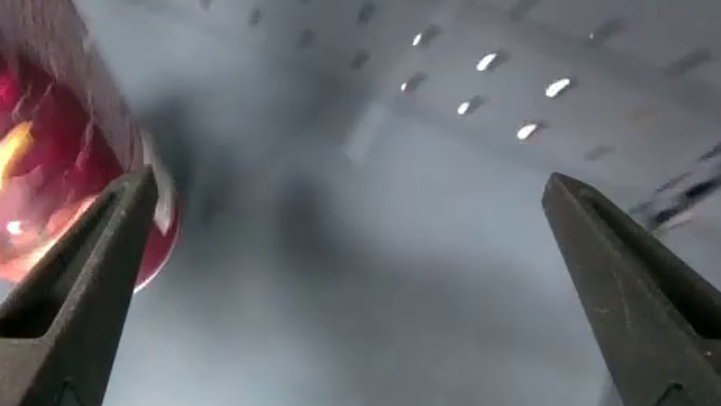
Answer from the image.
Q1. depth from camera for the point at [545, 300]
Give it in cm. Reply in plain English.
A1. The estimated depth of the point at [545, 300] from the camera is 19.9 cm.

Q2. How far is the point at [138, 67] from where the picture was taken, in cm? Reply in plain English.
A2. The camera sees the point at [138, 67] at a depth of 23.2 cm.

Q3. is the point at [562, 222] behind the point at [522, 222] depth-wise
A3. No.

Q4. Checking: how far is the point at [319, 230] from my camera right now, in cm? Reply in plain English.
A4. From the lens, the point at [319, 230] is about 20.8 cm away.

